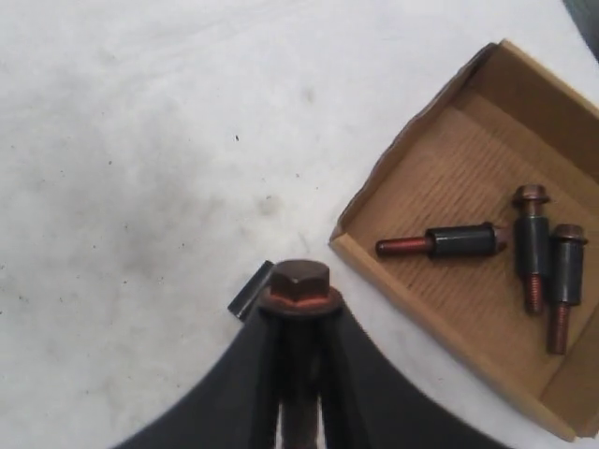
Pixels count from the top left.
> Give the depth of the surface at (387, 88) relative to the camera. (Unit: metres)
Around 0.298 metres.
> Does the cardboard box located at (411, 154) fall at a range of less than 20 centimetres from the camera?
No.
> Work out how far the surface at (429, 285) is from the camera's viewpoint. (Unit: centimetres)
Around 27.2 centimetres.
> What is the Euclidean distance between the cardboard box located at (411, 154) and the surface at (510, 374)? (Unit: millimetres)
Around 140 millimetres.
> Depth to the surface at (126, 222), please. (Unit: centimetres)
Around 26.3 centimetres.
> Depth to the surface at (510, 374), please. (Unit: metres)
Around 0.265 metres.
